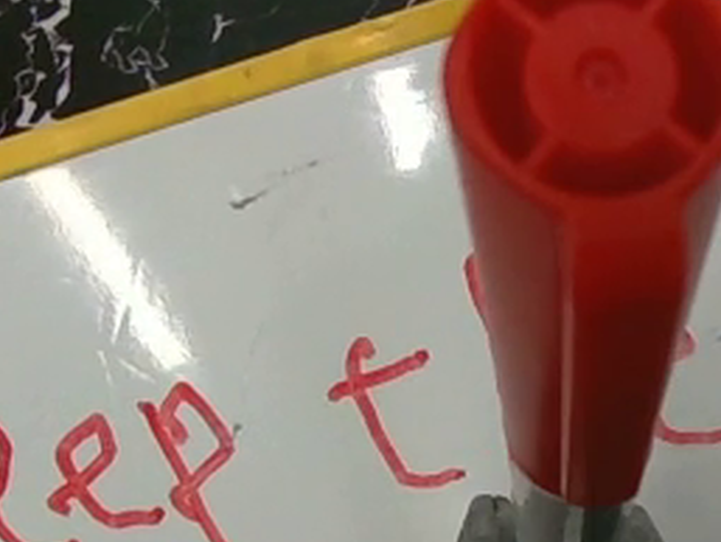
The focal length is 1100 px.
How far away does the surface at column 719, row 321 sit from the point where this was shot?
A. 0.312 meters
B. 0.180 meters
B
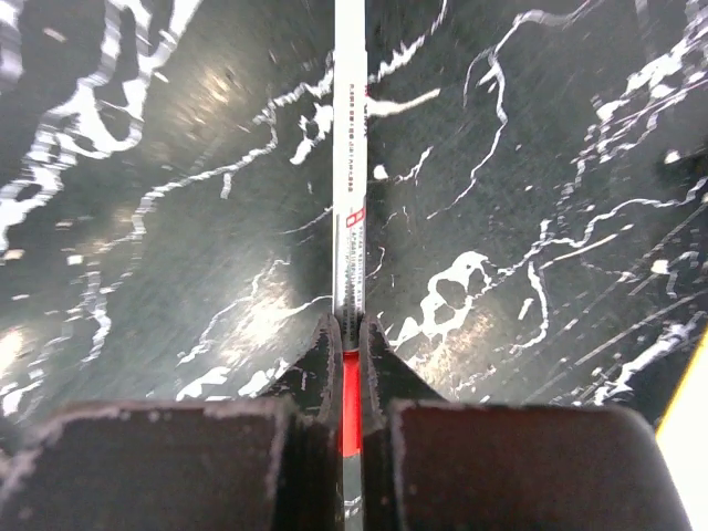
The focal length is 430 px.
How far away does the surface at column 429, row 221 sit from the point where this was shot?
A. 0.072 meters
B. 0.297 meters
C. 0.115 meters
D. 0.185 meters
D
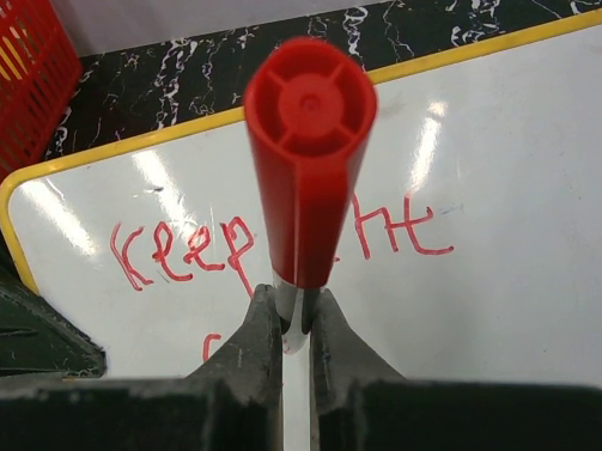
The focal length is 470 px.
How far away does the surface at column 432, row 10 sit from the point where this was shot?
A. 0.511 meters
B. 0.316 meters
A
